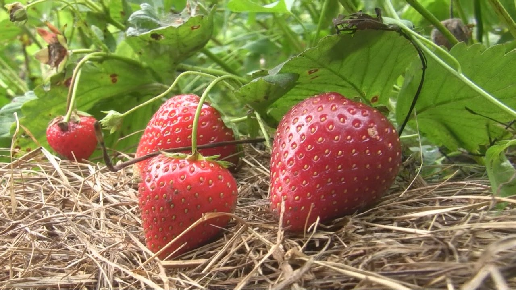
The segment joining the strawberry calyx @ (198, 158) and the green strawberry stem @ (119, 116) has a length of 3.1 cm.
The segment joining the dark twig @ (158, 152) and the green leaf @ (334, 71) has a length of 6.5 cm.
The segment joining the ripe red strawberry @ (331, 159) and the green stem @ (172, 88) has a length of 6.8 cm.
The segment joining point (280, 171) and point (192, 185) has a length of 2.7 cm.
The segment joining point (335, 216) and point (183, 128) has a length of 6.3 cm.
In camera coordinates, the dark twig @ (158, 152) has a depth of 22.1 cm.
